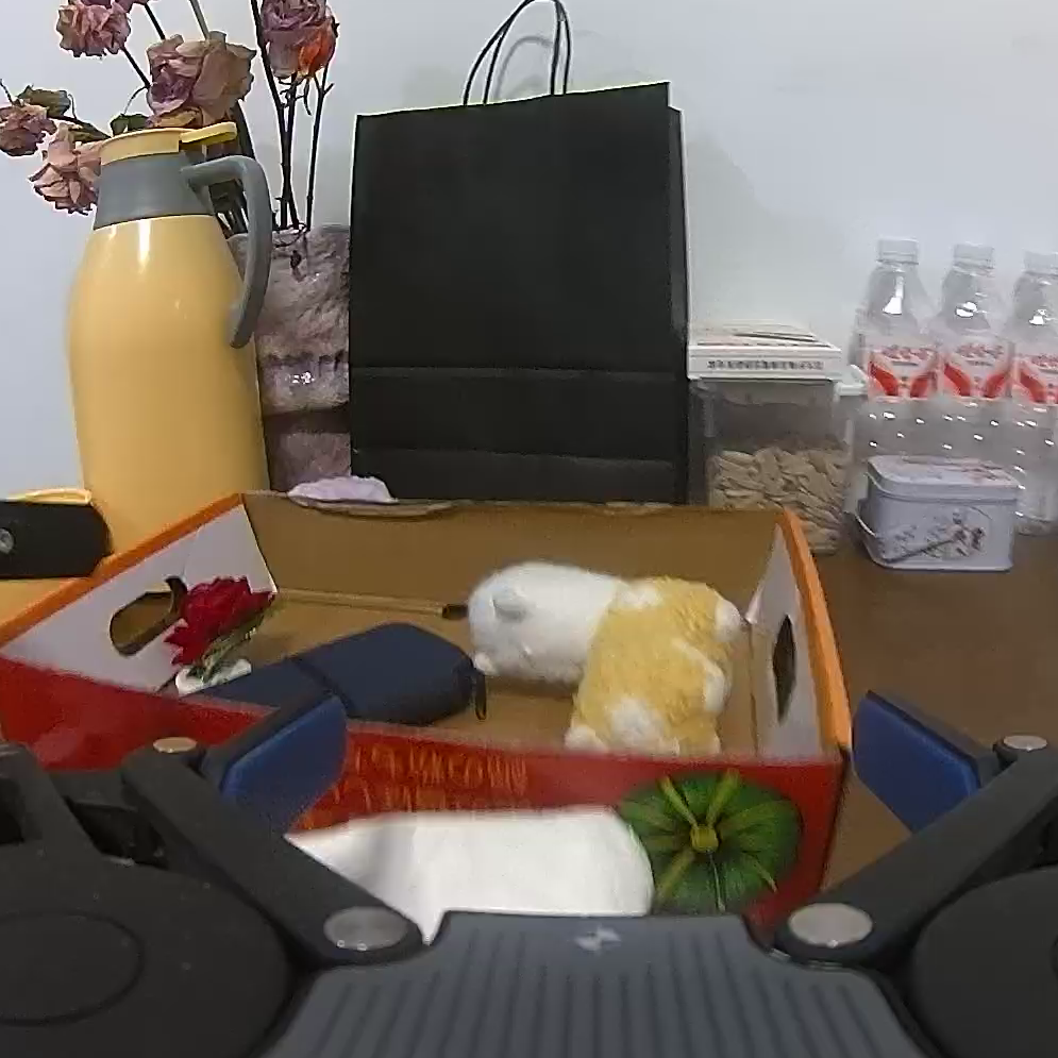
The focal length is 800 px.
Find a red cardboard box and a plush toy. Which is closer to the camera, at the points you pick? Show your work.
Red cardboard box: at (737, 830), depth ≈ 20.6 cm
Plush toy: at (659, 662), depth ≈ 29.3 cm
Comparison: 20.6 < 29.3
Answer: red cardboard box
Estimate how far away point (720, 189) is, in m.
0.598
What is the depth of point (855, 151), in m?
0.566
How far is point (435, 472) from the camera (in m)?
0.590
